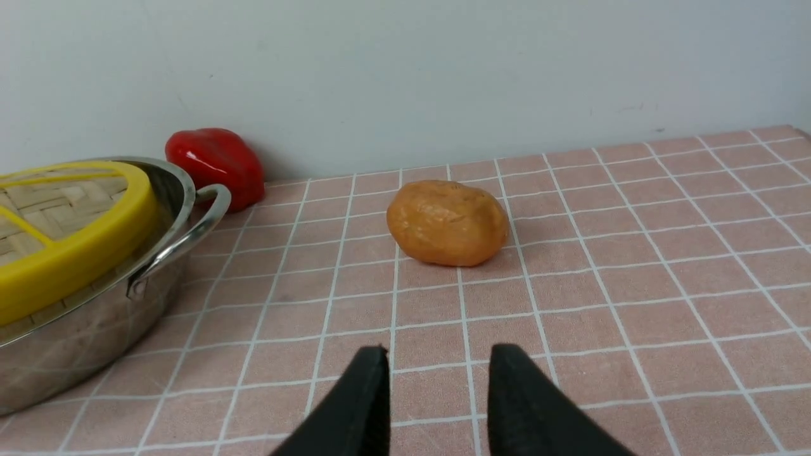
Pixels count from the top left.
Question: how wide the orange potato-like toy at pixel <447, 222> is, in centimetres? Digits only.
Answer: 6.3

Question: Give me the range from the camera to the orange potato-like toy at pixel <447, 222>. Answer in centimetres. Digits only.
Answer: 40.8

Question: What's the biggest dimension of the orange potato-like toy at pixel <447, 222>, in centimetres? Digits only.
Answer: 9.4

